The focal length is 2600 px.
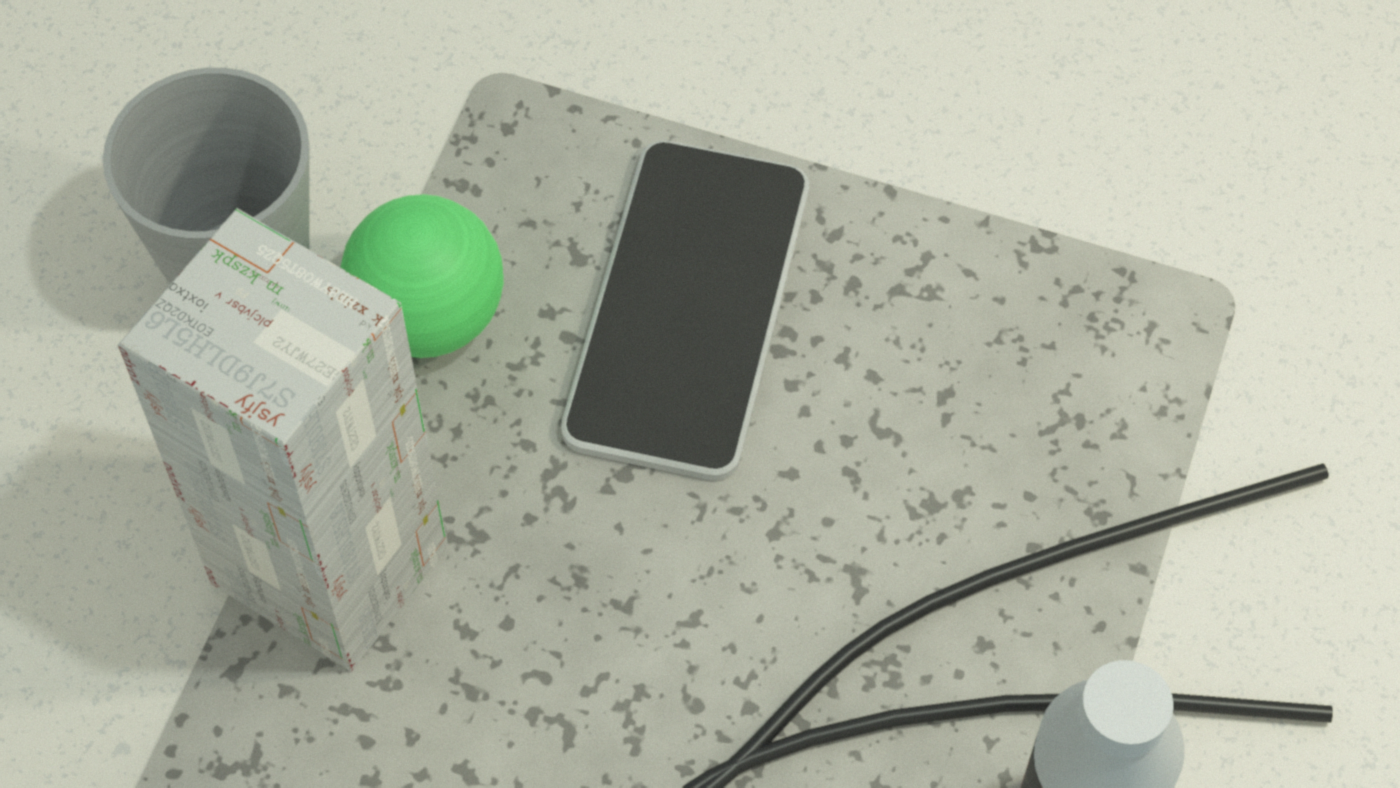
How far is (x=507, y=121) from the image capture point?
114.0 centimetres

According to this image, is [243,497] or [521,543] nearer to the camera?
[243,497]

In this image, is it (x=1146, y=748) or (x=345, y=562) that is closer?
(x=1146, y=748)

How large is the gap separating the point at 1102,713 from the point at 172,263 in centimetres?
41.3

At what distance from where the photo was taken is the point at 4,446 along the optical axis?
3.490 feet

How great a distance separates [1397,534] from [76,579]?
0.530 meters

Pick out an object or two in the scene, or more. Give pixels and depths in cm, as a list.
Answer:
- bottle (1109, 733): 86.4 cm
- ball (430, 269): 103.0 cm

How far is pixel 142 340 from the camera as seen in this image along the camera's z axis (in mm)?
865

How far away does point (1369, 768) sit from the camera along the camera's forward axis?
99.7 cm

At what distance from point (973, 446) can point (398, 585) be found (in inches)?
9.49

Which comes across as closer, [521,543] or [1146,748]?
[1146,748]

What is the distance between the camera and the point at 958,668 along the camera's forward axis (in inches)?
39.99

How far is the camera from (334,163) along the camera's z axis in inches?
44.53

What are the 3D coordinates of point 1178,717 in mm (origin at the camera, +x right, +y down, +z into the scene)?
(186, 125, 1007)

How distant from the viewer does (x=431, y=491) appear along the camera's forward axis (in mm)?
991

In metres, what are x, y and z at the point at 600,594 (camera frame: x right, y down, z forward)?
(-0.040, 0.080, 1.031)

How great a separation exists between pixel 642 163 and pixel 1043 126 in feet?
0.584

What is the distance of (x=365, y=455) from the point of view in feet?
2.999
